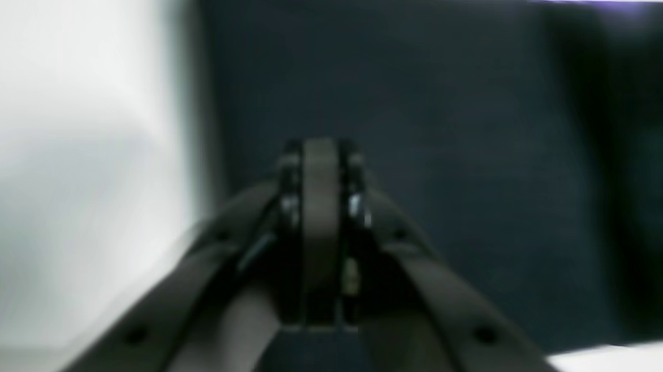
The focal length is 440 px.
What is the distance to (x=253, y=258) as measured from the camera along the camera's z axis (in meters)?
0.084

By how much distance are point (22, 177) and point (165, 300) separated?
0.123 meters

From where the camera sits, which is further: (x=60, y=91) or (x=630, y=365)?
(x=630, y=365)

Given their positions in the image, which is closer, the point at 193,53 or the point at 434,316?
the point at 434,316

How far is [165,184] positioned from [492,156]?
0.462 feet

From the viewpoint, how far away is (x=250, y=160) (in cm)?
17.7

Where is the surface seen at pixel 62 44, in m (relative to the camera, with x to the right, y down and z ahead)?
(-0.102, -0.054, 0.161)

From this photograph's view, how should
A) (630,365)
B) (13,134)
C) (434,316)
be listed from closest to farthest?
(434,316)
(13,134)
(630,365)

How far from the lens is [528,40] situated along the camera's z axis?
0.229m

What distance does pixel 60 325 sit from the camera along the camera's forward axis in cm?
15.4

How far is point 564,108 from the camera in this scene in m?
0.236

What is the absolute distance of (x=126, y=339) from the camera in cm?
6.2

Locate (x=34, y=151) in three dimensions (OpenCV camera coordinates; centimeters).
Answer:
(-10.9, -1.2, 15.6)

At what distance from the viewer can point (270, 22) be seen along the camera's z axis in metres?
0.187

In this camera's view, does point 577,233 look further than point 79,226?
Yes

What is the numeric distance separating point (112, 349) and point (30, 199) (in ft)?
0.407

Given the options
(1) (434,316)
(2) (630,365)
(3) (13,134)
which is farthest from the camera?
(2) (630,365)

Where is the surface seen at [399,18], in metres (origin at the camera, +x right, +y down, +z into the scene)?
(0.032, -0.079, 0.205)

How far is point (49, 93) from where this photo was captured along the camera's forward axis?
0.159 meters

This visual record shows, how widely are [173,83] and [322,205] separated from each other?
0.106 meters

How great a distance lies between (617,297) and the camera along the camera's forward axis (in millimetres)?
227

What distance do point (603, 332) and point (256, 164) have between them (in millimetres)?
187

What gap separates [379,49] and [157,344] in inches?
6.42
